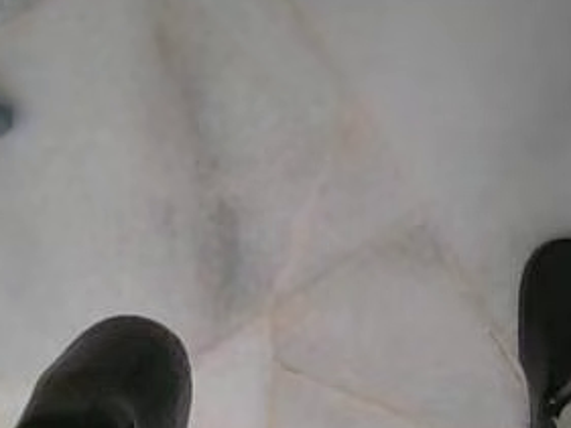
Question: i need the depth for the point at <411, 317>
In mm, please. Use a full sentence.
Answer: The point at <411, 317> sits 606 millimetres from the camera.

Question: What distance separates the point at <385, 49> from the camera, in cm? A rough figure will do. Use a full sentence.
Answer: The depth of the point at <385, 49> is 61 centimetres.

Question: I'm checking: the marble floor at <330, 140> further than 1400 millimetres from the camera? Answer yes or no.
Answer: No.

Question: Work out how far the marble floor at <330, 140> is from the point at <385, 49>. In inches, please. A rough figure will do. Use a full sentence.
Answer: In the real scene, the marble floor at <330, 140> and the point at <385, 49> are separated by 3 inches, point to point.

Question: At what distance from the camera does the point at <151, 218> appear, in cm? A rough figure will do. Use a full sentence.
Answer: From the viewpoint of this photo, the point at <151, 218> is 65 centimetres away.

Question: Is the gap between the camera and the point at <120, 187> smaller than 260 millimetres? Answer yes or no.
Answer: No.

